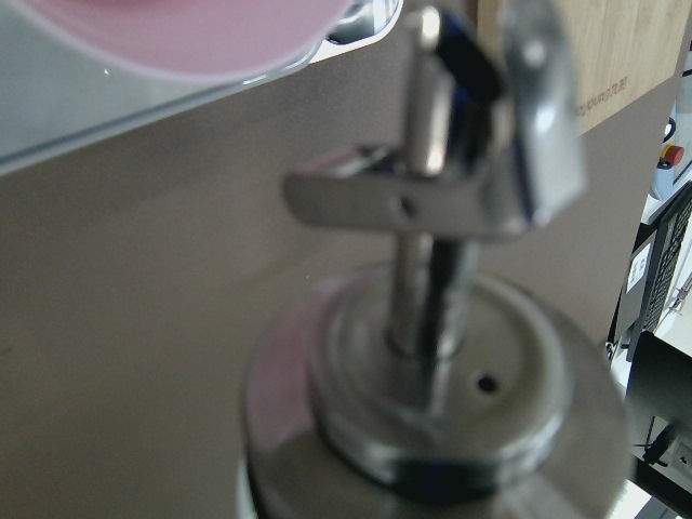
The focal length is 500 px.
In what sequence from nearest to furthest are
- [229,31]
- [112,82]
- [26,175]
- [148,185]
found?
[229,31] → [112,82] → [26,175] → [148,185]

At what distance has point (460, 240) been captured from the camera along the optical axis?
98mm

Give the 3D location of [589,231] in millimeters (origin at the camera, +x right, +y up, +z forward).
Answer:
(251, 27, 518)

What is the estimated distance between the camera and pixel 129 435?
26.3 centimetres

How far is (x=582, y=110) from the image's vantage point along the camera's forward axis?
36.8cm

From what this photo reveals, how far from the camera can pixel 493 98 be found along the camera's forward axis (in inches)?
3.21

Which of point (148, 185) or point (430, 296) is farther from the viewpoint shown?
point (148, 185)

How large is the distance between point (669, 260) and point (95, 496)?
43.12 inches

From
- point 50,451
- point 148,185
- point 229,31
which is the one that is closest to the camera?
point 229,31

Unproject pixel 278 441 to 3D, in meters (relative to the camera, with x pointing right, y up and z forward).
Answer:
(-0.016, -0.042, 0.113)

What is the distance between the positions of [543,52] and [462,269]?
0.045 meters

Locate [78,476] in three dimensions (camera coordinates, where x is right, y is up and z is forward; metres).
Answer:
(-0.137, -0.112, 0.255)

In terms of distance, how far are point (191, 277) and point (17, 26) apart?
0.438 ft

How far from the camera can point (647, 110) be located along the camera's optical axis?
1.551ft

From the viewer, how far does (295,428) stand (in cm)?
11.5

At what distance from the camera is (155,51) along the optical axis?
86 millimetres

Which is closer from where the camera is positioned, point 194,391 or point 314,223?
point 314,223

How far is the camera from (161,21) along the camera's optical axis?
0.104 metres

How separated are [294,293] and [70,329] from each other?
11.7 centimetres

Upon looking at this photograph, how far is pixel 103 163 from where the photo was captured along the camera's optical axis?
19.6 centimetres

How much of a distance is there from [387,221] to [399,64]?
19.7 cm

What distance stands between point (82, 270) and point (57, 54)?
0.098m

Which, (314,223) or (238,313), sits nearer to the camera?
(314,223)
